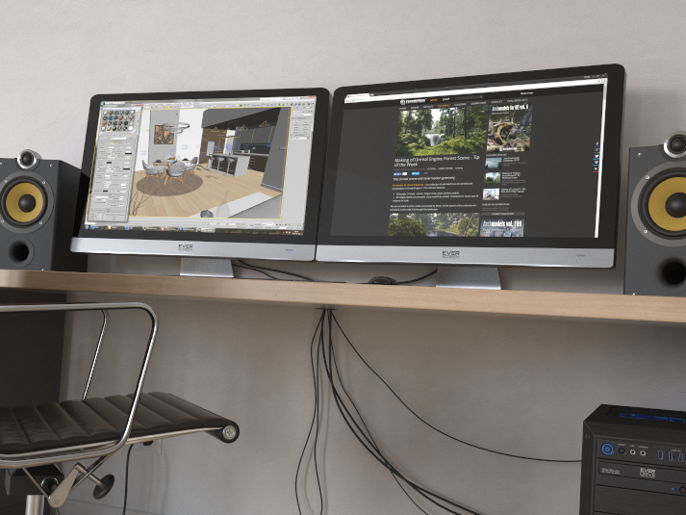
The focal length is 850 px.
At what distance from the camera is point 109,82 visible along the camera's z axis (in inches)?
103

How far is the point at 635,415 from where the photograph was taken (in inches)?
68.4

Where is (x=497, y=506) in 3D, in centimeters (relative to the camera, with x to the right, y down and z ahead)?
(38, 61, 209)

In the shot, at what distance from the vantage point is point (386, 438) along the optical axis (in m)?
2.20

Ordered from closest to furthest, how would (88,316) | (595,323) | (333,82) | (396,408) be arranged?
(595,323), (396,408), (333,82), (88,316)

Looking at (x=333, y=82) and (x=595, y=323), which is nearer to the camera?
(x=595, y=323)

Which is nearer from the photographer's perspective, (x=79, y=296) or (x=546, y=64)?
(x=546, y=64)

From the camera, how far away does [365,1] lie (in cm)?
233

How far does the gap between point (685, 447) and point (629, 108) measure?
92 centimetres

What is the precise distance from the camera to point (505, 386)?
2.11 metres

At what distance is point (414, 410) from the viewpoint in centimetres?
218

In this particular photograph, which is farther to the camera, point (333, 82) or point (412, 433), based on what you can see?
point (333, 82)

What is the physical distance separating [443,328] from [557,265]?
384mm

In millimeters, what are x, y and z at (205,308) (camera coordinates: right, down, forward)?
(-393, 146, 2417)

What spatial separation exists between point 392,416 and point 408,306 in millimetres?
682

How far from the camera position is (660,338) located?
1998 millimetres

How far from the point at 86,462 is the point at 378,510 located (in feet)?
3.02

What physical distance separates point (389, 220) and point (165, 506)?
1058 millimetres

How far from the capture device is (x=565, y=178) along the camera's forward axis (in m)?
1.93

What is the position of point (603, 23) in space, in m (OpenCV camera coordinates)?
(0.63, -0.56, 2.11)

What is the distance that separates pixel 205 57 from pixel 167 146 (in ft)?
1.10

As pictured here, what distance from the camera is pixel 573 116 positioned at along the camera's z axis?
1.95 m

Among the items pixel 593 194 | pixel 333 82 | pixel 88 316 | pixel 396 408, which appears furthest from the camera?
pixel 88 316
